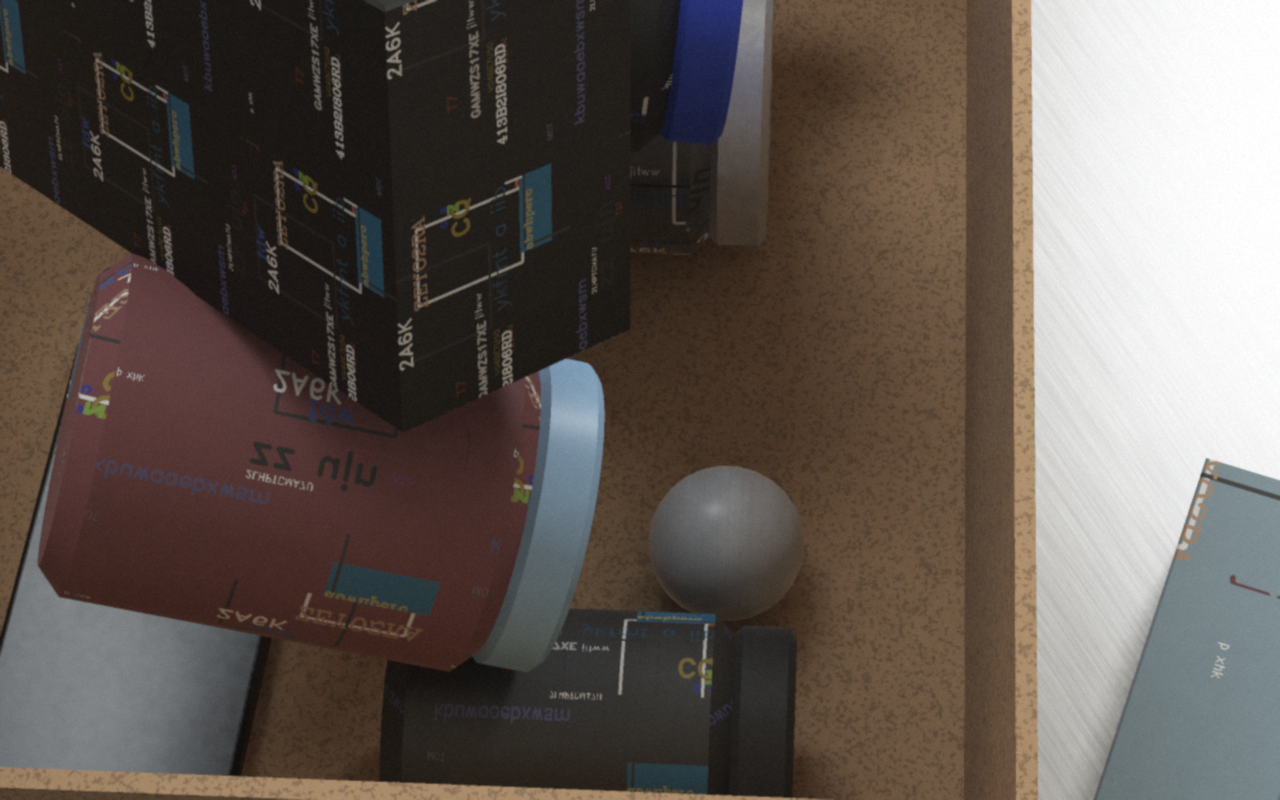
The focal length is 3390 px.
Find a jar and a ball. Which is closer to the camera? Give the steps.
Jar: at (312, 492), depth ≈ 74.0 cm
Ball: at (726, 543), depth ≈ 85.1 cm
Comparison: 74.0 < 85.1
Answer: jar
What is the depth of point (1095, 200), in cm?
94.8
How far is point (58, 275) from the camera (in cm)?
93.9
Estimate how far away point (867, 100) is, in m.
0.96
